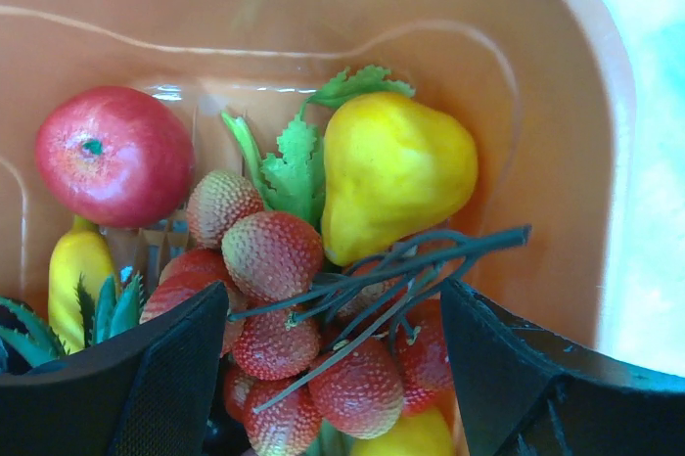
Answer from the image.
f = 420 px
[request] What would the coordinates of the red apple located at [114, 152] be in the camera's reference frame (x right, y down, z forward), in centimeters?
[reply] [-10.6, -4.0, 20.1]
